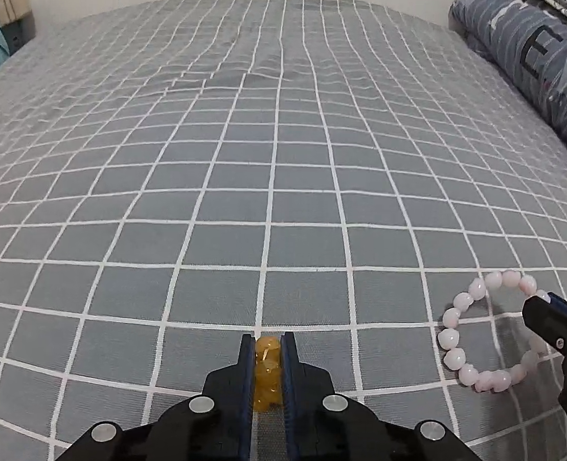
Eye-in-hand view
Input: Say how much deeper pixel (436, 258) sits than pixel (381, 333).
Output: Just about 0.040 metres.
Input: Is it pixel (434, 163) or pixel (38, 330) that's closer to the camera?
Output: Pixel (38, 330) is closest.
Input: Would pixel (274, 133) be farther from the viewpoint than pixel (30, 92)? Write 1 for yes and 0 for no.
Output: 0
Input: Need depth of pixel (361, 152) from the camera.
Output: 0.282 metres.
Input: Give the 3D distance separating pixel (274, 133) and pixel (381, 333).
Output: Looks like 0.212 metres.
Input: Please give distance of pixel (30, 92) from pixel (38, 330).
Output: About 0.562 metres.
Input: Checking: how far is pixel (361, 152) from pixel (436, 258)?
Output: That's roughly 0.130 metres.
